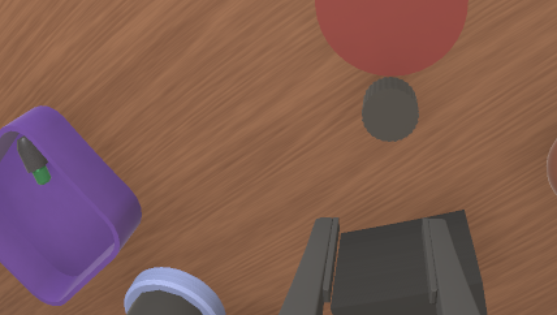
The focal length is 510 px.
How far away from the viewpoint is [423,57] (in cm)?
29.7

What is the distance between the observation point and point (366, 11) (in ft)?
0.960

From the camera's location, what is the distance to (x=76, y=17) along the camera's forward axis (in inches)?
13.28

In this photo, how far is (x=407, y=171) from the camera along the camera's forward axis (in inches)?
13.26

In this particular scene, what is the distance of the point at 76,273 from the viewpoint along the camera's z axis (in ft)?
1.452

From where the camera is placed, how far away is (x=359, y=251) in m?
0.339

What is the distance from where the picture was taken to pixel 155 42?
33.3cm
